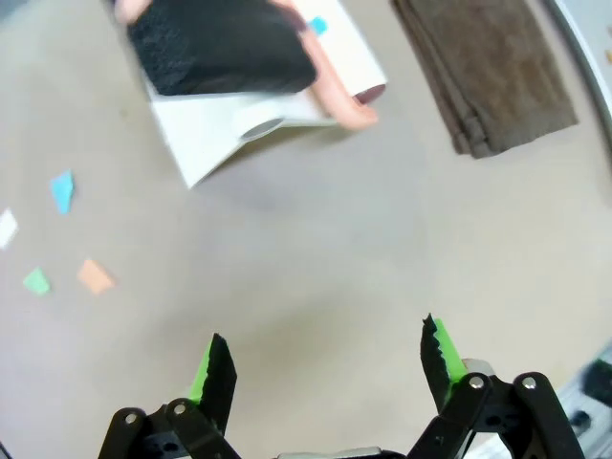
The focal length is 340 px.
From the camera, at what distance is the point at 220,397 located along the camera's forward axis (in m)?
0.111

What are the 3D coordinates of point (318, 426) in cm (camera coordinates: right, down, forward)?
(0.5, 15.3, 26.9)

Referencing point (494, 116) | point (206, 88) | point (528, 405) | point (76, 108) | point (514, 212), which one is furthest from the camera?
point (514, 212)

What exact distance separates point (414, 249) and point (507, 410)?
191 mm

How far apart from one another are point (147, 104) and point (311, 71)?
14.8 cm

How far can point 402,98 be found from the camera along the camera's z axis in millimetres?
255

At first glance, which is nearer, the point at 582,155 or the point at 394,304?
the point at 394,304

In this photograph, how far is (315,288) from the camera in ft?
0.842

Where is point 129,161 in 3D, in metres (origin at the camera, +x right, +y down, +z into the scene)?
(-0.136, -0.064, 0.226)

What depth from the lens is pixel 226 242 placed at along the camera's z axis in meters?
0.243

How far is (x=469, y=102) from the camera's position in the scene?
25.3cm

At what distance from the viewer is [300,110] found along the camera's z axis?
17.0 centimetres

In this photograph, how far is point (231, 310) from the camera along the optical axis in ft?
0.814

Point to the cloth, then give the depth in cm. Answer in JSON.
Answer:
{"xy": [488, 76], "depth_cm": 25.5}

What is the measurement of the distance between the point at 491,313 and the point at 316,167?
0.673 feet

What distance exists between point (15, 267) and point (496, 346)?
0.442 metres

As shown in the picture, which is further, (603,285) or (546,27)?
(603,285)

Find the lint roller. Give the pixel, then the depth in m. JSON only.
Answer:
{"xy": [338, 67], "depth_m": 0.187}

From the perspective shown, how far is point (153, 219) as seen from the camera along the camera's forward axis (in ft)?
0.765
